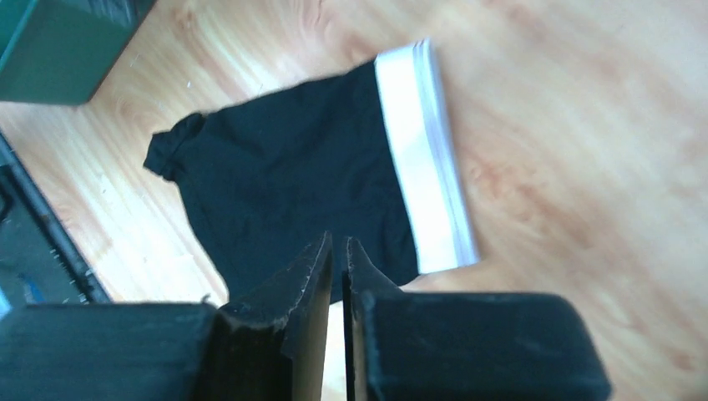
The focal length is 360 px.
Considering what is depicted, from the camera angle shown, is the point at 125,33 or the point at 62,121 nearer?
the point at 125,33

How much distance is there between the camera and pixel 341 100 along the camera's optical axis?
10.28 inches

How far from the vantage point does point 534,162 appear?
0.734 ft

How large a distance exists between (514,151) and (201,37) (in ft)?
0.90

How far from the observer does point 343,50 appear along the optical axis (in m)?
0.26

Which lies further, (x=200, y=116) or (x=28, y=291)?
(x=28, y=291)

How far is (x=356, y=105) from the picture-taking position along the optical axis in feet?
0.84

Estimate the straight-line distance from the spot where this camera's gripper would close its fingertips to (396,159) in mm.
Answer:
111

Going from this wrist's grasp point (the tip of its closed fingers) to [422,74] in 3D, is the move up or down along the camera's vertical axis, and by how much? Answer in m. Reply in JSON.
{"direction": "up", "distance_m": 0.097}

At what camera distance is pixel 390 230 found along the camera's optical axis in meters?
0.26

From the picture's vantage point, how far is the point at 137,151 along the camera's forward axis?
35.2cm

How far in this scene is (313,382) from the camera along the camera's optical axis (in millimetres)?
99

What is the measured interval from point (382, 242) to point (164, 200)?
222 millimetres

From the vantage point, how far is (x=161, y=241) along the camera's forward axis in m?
0.35

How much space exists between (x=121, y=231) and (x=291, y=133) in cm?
23.0

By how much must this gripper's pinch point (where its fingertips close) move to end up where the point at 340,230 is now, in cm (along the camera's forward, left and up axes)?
(12.0, 0.2, -0.6)

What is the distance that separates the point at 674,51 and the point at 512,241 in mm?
135

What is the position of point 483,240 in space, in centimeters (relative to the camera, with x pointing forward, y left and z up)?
(23.9, -8.9, -2.8)

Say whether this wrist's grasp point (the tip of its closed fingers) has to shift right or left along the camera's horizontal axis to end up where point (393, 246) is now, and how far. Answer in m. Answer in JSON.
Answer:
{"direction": "right", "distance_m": 0.037}

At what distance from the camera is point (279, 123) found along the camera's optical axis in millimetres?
282

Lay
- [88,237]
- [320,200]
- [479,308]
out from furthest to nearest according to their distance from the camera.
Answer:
[88,237], [320,200], [479,308]

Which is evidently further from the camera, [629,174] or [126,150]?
[126,150]

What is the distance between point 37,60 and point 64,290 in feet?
0.85

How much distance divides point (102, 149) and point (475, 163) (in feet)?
1.21

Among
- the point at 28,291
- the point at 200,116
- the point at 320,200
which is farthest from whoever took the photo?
the point at 28,291

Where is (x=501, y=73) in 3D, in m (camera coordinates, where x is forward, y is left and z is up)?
(0.226, -0.096, 0.079)

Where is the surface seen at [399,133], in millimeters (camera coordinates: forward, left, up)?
(240, -33, 44)
